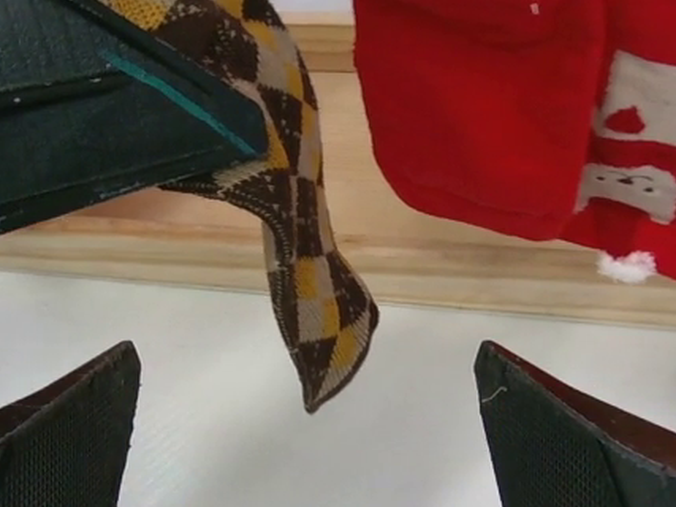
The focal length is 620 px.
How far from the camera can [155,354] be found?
1.256ft

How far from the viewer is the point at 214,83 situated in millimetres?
140

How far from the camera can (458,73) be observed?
0.666 feet

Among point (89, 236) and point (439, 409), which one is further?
point (89, 236)

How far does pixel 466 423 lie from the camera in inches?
13.56

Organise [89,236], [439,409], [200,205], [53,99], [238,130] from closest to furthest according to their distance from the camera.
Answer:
1. [53,99]
2. [238,130]
3. [439,409]
4. [89,236]
5. [200,205]

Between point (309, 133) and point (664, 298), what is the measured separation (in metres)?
0.254

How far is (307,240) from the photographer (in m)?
0.186

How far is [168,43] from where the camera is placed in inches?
5.41

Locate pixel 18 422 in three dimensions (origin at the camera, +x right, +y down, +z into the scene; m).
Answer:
(-0.051, 0.027, 0.094)

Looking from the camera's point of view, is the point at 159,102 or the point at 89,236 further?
the point at 89,236

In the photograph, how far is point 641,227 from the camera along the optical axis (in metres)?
0.243

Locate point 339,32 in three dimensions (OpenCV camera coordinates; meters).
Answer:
(0.001, -0.175, 0.496)

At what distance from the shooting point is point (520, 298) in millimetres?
367

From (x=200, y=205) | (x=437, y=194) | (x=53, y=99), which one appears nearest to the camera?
(x=53, y=99)

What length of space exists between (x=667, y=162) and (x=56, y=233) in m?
0.335

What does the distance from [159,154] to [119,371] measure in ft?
0.159

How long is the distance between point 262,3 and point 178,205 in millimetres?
295

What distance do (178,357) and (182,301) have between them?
0.134 ft

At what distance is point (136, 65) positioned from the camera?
0.131 metres

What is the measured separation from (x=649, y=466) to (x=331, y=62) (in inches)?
18.84

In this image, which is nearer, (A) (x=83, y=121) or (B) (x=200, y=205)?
(A) (x=83, y=121)

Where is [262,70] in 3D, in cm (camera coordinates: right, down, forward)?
(-2.0, -4.8, 16.3)
